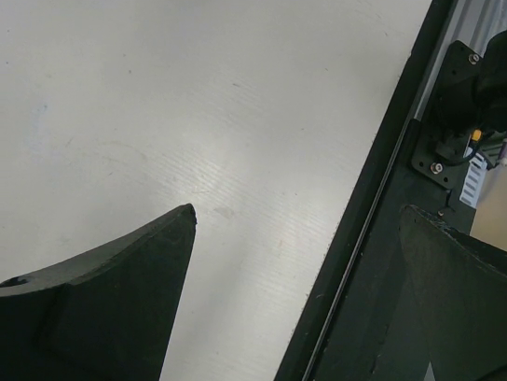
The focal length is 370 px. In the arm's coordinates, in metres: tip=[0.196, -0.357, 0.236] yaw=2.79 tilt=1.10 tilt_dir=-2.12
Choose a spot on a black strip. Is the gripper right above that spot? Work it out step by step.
Black strip: pixel (320, 304)
Spot straight below the gripper: (215, 226)
Gap right in the picture ≈ 0.112 m
Gap up in the picture ≈ -0.079 m
Picture right, in the arm's axes = (cos(yaw), sin(yaw)) = (cos(2.79), sin(2.79)) = (-0.939, 0.344)
Picture up, in the arm's axes = (-sin(yaw), cos(yaw)) = (-0.344, -0.939)
Move = gap right * picture right + gap up * picture up = 0.112 * (-0.939, 0.344) + (-0.079) * (-0.344, -0.939) = (-0.078, 0.113) m
New position = tip + move = (0.196, -0.357) + (-0.078, 0.113) = (0.118, -0.244) m
Length of the move = sqrt((-0.078)^2 + 0.113^2) = 0.137 m
Lined up (within 0.02 m)? 0.137 >= 0.02, so no
